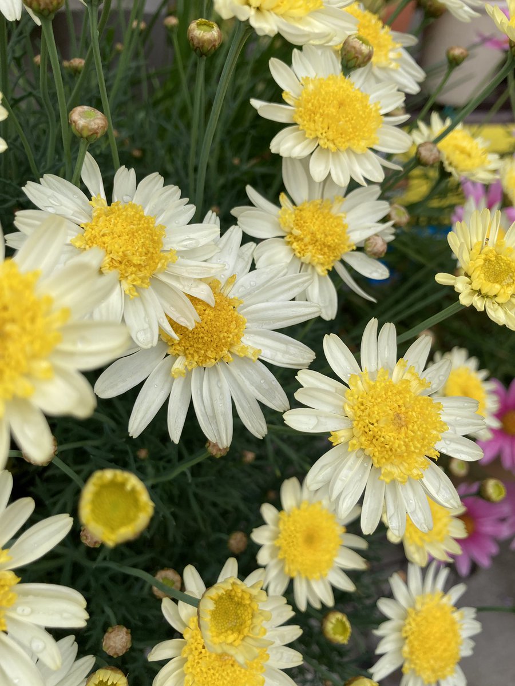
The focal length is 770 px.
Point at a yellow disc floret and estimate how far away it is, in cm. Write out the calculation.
Location: (394, 421)
Opposite edges: (365, 370), (418, 477)
Apparent span = √((418 - 365)² + (477 - 370)²) = 119 px
Real span ≈ 2.3 cm
Depth = focal length · real span / apparent span = 770 · 2.3 / 119 = 14.9 cm
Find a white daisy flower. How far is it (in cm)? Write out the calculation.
Location: (220, 352)
Opposite edges: (131, 434), (301, 274)
Apparent span = √((301 - 131)² + (434 - 274)²) = 233 px
Real span ≈ 4.4 cm
Depth = focal length · real span / apparent span = 770 · 4.4 / 233 = 14.5 cm
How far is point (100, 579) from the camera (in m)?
0.167
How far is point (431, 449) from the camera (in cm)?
14.9
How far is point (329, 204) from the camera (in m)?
0.169
